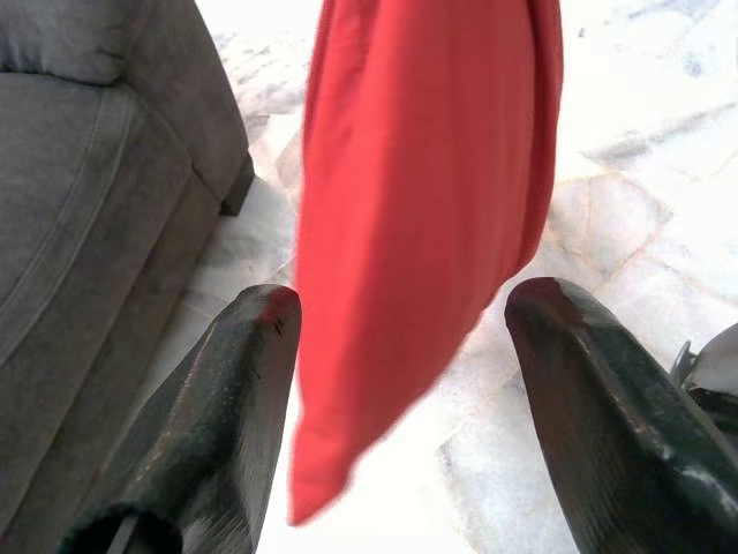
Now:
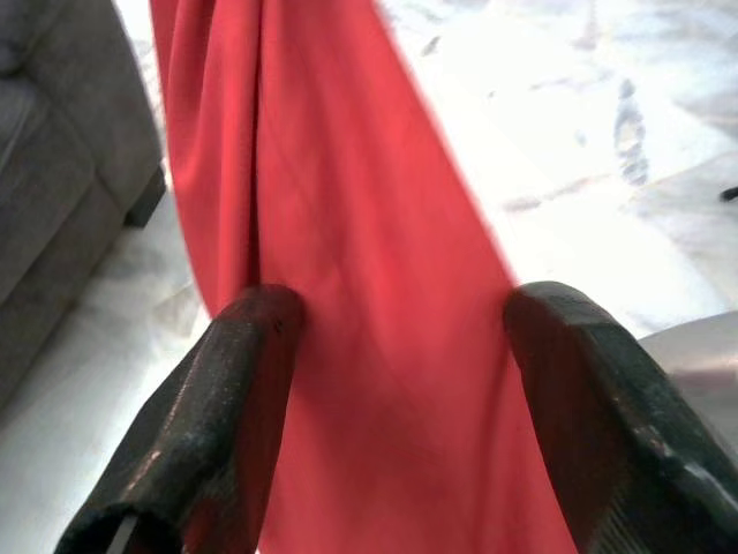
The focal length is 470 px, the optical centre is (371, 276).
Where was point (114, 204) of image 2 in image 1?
[211, 195]
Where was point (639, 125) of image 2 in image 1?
out of view
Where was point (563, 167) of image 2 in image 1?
[672, 105]
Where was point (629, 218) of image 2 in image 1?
out of view
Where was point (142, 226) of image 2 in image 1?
[236, 215]
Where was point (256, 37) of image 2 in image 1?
out of view
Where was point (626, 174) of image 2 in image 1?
out of view
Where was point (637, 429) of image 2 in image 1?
on the gripper
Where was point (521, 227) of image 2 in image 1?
[625, 178]
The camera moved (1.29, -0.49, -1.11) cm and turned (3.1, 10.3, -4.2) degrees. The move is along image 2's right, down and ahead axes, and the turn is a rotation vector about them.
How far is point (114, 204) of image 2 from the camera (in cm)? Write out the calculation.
In image 1: (211, 195)
Lens distortion: small
Without the rotation = (211, 195) rotated by (-3.1, -10.3, 4.2) degrees = (118, 200)
Disparity in x = 118 - 114 = 4 px, too small to triangulate
Depth by eye ≈ 85.4 cm
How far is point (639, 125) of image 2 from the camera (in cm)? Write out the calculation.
In image 1: out of view, so can't triangulate
Depth by eye ≈ 110.6 cm
